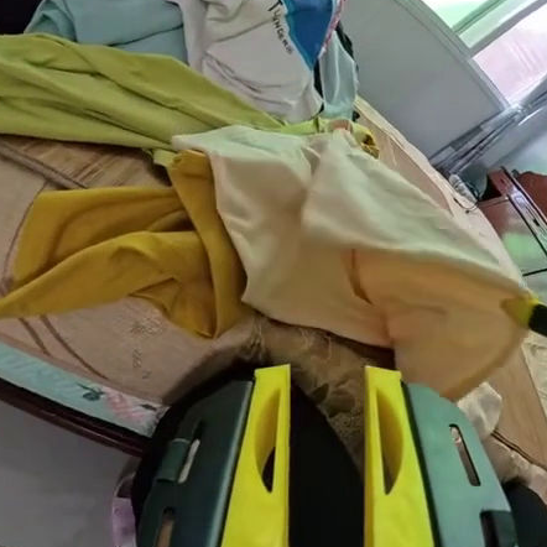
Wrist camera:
[request] How far away from the viewer does the point at [116, 154] sit? Give it in centimeters.
[reply] Depth: 47.1 cm.
[request] Is the point at [421, 104] in excess of 500 cm from the lens? (Y/N)
[reply] N
[request] Range to the point at [162, 225]? Give it in centimeters.
[reply] Roughly 38.5 cm from the viewpoint.
[request] I'd like the distance from the camera to the point at [400, 104]. Give it in centimeters.
[reply] Its depth is about 298.0 cm.
[request] the point at [508, 173] or the point at [124, 173] nearer to camera
[reply] It's the point at [124, 173].
